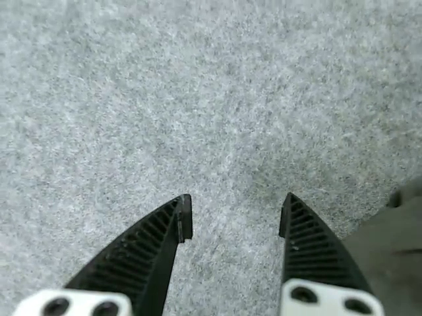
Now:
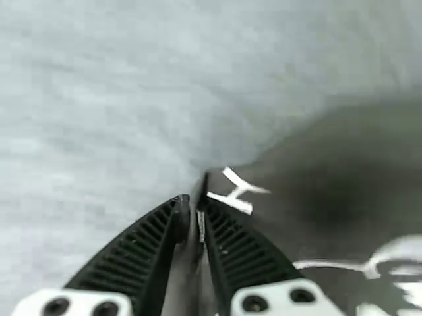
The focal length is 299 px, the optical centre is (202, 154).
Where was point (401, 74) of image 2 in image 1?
out of view
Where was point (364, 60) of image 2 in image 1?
out of view
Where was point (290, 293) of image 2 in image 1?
on the gripper
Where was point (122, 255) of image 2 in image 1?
on the gripper
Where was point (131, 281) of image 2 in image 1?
on the gripper
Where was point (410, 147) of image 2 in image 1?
out of view
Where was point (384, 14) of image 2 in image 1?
out of view
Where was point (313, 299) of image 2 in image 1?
on the gripper
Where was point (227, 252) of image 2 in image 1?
on the gripper
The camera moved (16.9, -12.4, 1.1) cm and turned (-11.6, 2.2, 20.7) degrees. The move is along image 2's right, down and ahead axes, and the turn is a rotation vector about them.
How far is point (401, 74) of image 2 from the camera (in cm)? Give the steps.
Same point in image 1: out of view, so can't triangulate
Depth ≈ 13.5 cm
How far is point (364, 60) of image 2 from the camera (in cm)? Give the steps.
Same point in image 1: out of view, so can't triangulate
Depth ≈ 13.2 cm
